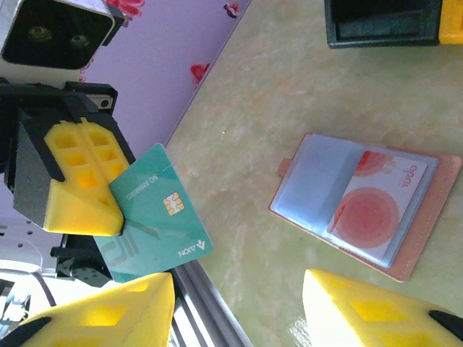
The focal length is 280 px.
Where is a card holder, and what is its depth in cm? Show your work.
Location: (311, 205)
Opposite edges: (294, 155), (435, 222)
Size in the image = √((435 - 294)² + (222 - 155)²) = 156 px
Physical size ≈ 14.8 cm
Depth = focal length · physical size / size in the image = 280 · 14.8 / 156 = 26.6 cm
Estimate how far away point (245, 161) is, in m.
0.41
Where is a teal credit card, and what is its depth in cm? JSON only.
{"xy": [164, 236], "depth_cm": 13.4}
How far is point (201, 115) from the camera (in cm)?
56.4
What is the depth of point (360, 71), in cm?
31.7
